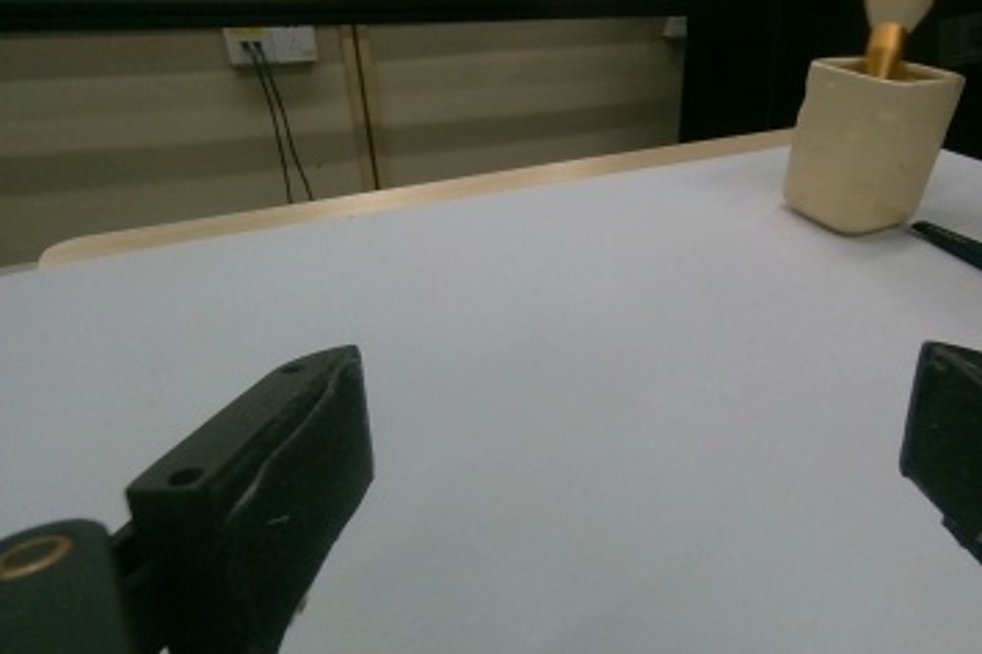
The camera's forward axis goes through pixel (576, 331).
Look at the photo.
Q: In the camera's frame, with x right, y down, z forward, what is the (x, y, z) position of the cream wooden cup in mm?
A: (196, -139, 390)
